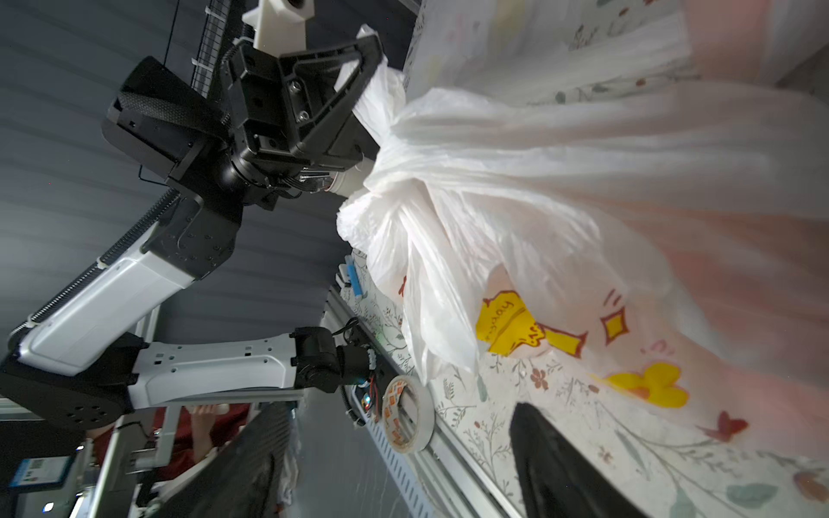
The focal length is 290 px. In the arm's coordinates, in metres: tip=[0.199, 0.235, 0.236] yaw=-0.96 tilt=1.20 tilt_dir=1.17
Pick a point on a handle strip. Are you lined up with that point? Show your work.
Handle strip: at (381, 89)
Where the gripper would land, going straight down: (650, 413)
Error right in the image ≈ -0.018 m
Error up in the image ≈ 0.165 m
Image right, in the arm's axes = (cos(yaw), sin(yaw)) = (cos(-0.96), sin(-0.96)) = (0.574, -0.819)
Image up, in the arm's axes = (-sin(yaw), cos(yaw)) = (0.819, 0.574)
Move = error right × image right + error up × image up = -0.018 × (0.574, -0.819) + 0.165 × (0.819, 0.574) = (0.125, 0.109) m
New position = tip + move = (0.199, 0.235) + (0.125, 0.109) = (0.324, 0.344) m
Length of the move = √(0.125² + 0.109²) = 0.166 m
Lined up (within 0.02 m)? 0.166 ≥ 0.02, so no
